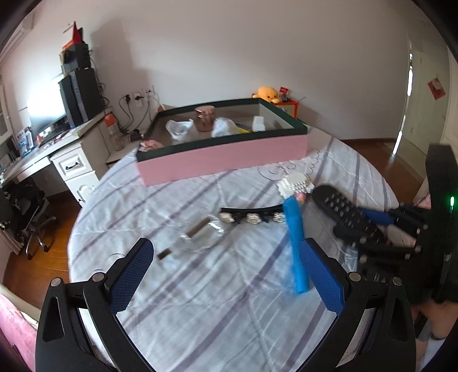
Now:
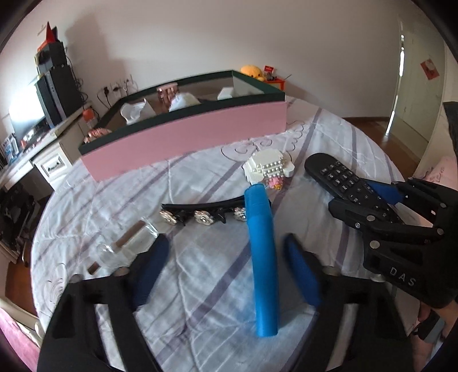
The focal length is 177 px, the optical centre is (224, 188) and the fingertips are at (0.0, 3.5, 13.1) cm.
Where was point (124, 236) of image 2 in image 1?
[194, 229]
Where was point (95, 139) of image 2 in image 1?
[150, 149]
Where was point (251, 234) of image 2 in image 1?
[290, 227]
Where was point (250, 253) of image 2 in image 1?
[287, 242]
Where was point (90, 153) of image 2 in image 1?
[145, 161]
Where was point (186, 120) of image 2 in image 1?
[234, 144]
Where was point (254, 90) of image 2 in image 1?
[280, 120]
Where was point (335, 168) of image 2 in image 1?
[336, 197]
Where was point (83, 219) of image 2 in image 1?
[138, 216]
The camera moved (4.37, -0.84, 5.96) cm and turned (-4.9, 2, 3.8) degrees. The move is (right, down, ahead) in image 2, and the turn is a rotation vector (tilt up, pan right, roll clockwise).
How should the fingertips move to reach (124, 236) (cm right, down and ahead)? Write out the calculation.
Same point in image 1: (194, 229)
Lens distortion: too large to triangulate
Depth ≈ 12.0 cm
Right of the camera ≈ -8.0 cm
Down from the camera ≈ 3.8 cm
Offset = (right, down, depth) − fingertips = (-8.0, 3.8, 12.0) − (0.0, 3.5, 13.1) = (-8.0, 0.3, -1.1) cm
Between the fingers? no
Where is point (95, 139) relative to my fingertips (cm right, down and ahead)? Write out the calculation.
Same point in image 1: (150, 149)
Lens distortion: too large to triangulate
Depth ≈ 16.7 cm
Right of the camera ≈ -15.8 cm
Down from the camera ≈ -6.0 cm
Offset = (right, down, depth) − fingertips = (-15.8, -6.0, 16.7) − (0.0, 3.5, 13.1) = (-15.8, -9.5, 3.6) cm
Between the fingers? no
